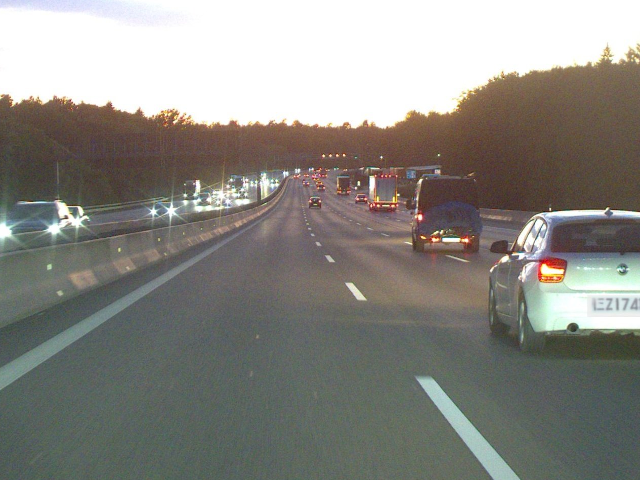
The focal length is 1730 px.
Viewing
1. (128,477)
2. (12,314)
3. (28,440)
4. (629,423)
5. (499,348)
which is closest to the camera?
(128,477)

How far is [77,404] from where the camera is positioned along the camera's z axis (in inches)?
495

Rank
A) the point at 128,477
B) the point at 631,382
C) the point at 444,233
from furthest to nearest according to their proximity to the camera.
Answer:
the point at 444,233
the point at 631,382
the point at 128,477

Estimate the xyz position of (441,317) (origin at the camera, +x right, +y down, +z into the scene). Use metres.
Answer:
(1.52, 0.96, 21.62)

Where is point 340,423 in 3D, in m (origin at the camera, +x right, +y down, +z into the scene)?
(0.14, 1.22, 11.63)

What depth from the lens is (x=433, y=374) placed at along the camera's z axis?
14678mm

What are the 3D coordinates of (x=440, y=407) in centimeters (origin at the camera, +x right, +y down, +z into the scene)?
(86, 119, 1242)

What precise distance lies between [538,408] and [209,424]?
8.20 feet

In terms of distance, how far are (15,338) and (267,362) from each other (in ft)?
12.1

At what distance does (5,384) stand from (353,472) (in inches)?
205

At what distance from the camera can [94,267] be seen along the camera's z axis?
1152 inches

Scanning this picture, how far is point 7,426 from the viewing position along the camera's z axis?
11.5m

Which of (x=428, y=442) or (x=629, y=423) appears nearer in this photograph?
(x=428, y=442)

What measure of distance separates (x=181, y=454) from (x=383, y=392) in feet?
12.0

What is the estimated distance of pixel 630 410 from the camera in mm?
12395

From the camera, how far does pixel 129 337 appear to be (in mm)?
18494

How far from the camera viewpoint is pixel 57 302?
23954mm

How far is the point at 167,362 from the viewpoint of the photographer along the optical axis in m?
15.7

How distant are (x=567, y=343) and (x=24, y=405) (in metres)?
5.45

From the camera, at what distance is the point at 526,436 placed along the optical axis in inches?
432

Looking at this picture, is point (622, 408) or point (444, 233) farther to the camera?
point (444, 233)

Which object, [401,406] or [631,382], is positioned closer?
[401,406]

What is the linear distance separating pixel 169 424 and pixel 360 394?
2.21 metres
